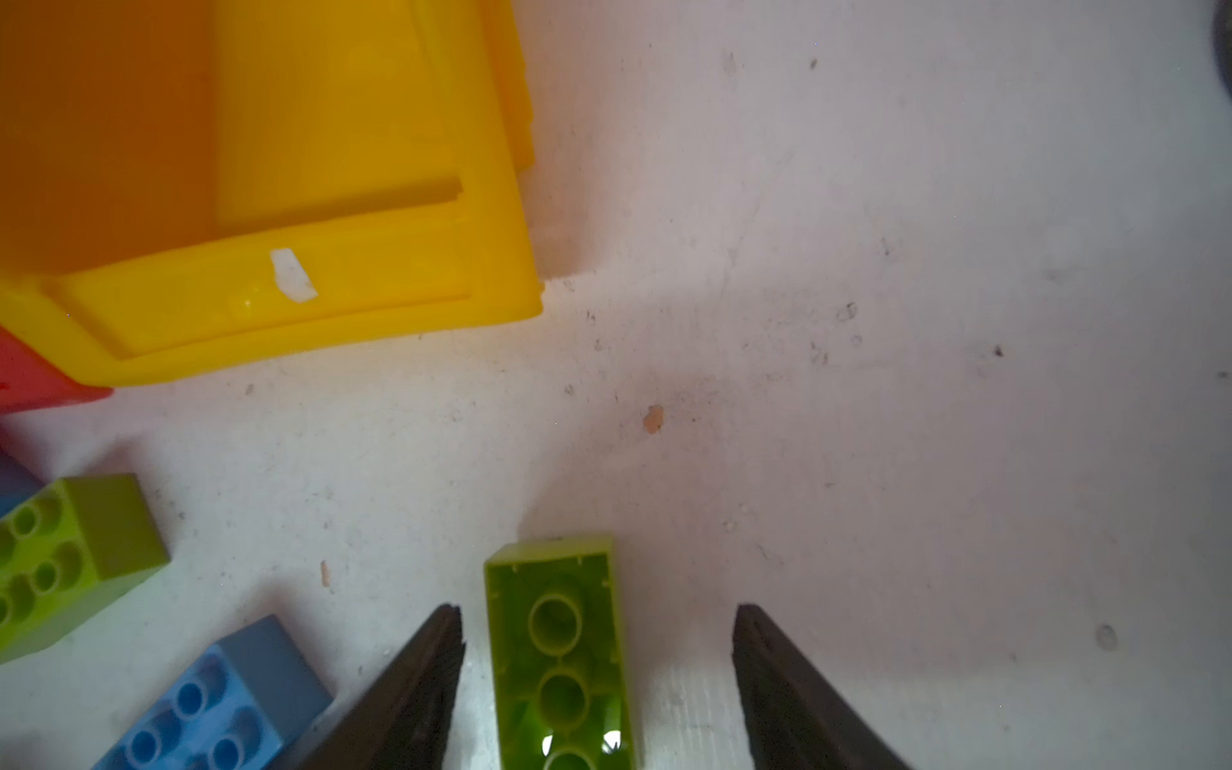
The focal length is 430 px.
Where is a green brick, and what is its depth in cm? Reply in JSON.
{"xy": [561, 654], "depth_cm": 10.4}
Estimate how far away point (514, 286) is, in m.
0.108
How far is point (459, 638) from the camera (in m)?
0.092
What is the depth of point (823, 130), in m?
0.137
